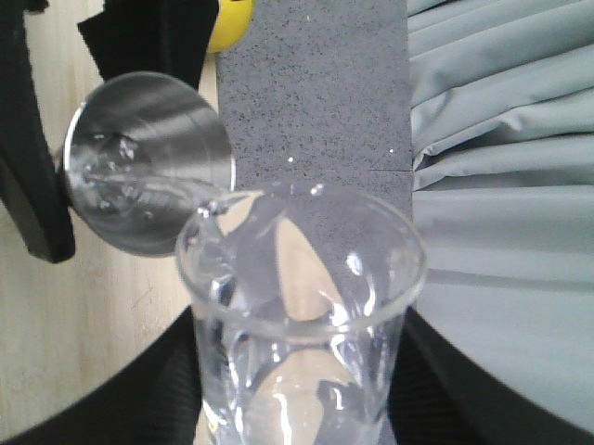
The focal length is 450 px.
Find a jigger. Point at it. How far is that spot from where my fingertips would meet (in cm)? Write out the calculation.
Where the fingertips would meet: pixel (303, 336), depth ≈ 11.7 cm
Jigger: pixel (147, 155), depth ≈ 13.2 cm
Forward = object depth - fingertip depth = 13.2 - 11.7 = 1.5 cm
Right of the fingertips ≈ -4.5 cm
Down from the fingertips ≈ -4.9 cm
Distance = sqrt(forward^2 + right^2 + down^2) = sqrt(1.5^2 + (-4.5)^2 + (-4.9)^2) = 6.8 cm
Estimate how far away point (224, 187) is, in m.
0.137
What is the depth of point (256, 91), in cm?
41.6
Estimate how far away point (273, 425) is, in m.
0.089
